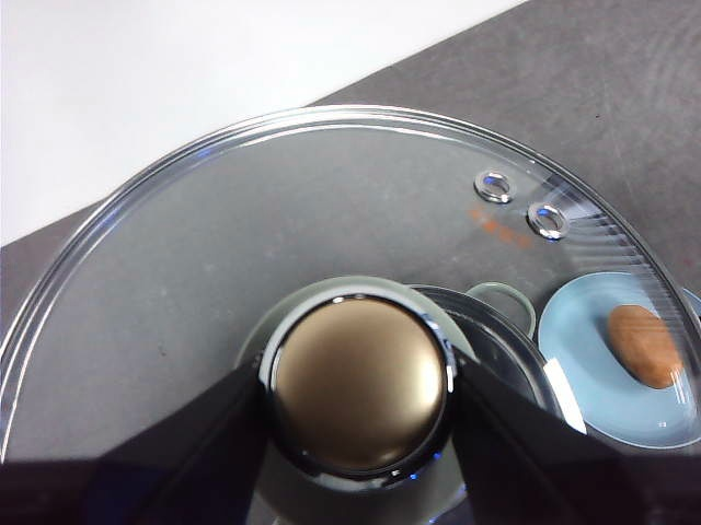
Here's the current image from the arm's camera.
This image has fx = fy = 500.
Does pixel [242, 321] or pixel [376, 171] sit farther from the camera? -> pixel [376, 171]
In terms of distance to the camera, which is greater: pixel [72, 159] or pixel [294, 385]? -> pixel [72, 159]
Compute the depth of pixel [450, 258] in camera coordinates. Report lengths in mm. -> 605
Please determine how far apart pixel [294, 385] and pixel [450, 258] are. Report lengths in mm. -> 518
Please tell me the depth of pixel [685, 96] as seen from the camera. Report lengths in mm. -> 743
